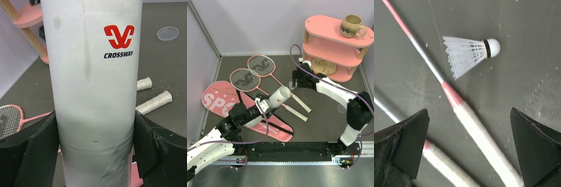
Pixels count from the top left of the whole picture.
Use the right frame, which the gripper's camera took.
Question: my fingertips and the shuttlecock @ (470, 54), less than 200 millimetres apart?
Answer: yes

